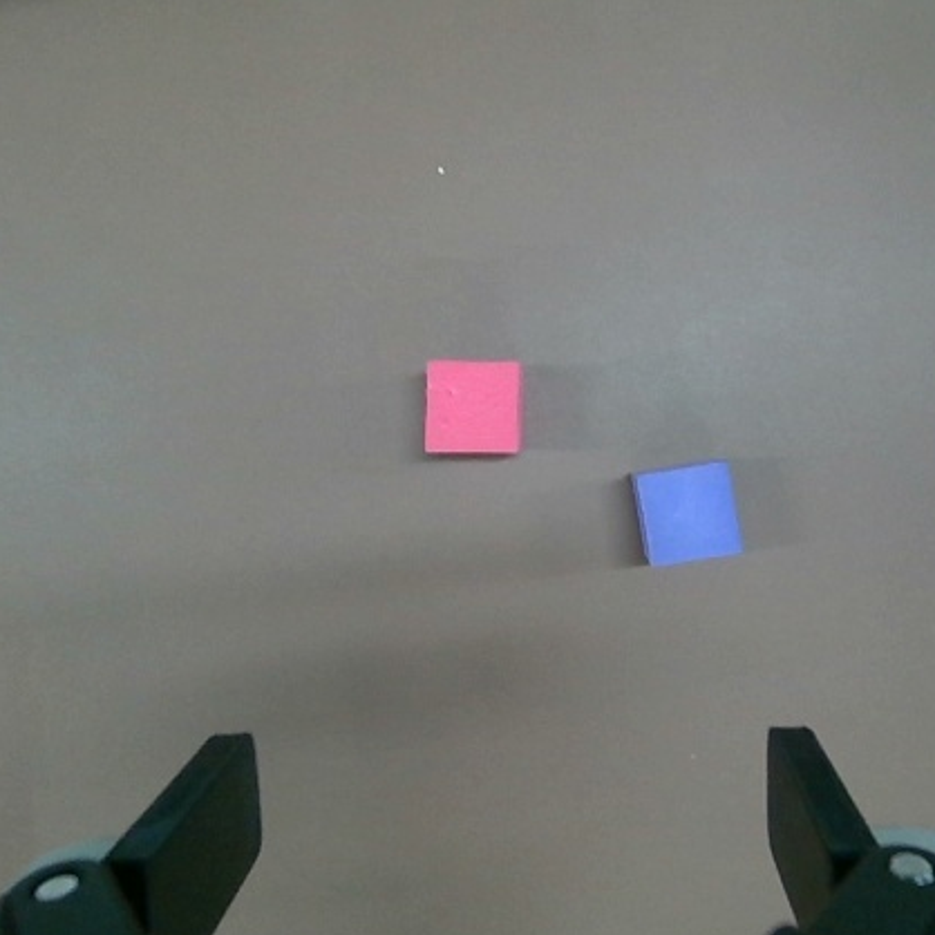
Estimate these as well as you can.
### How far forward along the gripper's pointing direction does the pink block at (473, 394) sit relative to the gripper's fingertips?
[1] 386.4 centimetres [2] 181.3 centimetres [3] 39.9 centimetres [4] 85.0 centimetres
3

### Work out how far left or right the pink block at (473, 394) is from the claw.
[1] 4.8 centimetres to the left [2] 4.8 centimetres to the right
1

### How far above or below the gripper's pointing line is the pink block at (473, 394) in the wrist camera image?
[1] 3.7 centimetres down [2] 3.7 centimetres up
2

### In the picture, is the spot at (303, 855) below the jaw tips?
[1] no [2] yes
2

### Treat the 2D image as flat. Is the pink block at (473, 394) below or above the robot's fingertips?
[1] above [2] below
1

